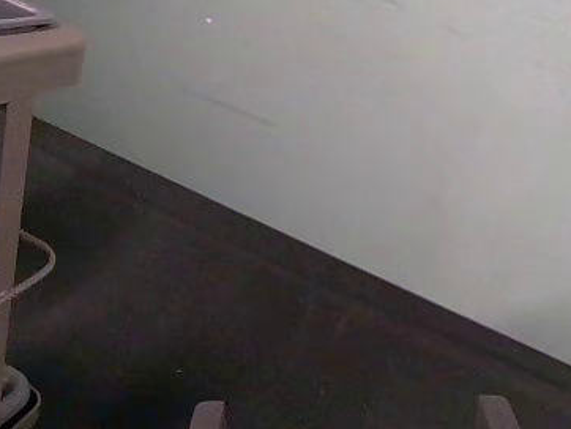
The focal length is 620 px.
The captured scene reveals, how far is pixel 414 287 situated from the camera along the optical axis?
0.766 metres

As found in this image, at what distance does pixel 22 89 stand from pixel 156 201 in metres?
0.280

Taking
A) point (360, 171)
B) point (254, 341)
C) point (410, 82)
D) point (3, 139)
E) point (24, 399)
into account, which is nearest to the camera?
point (3, 139)

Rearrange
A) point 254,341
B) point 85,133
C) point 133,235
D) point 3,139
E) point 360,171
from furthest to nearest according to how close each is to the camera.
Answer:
point 85,133
point 360,171
point 133,235
point 254,341
point 3,139

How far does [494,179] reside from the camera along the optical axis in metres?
0.676

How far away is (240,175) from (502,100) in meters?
0.326

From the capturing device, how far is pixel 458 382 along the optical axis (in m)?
0.360

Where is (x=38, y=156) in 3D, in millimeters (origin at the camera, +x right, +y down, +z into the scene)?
(-169, -40, 430)

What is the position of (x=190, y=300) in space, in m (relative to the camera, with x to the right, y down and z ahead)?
(-0.054, 0.049, 0.357)

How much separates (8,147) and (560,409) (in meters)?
0.334

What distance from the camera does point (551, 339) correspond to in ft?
2.392

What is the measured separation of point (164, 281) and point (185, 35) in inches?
17.64

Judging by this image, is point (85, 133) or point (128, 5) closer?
point (128, 5)

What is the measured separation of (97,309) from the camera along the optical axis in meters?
0.335

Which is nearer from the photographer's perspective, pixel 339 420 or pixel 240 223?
pixel 339 420

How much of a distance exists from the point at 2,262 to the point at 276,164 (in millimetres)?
575

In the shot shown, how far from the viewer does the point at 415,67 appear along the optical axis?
0.657 meters

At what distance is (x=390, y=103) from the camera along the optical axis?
682 mm

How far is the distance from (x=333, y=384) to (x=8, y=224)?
20.3 cm

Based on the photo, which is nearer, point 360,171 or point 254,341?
point 254,341

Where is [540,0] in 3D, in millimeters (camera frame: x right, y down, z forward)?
(249, -209, 588)

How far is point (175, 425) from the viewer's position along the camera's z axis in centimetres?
29.0

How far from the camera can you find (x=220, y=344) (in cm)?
33.6
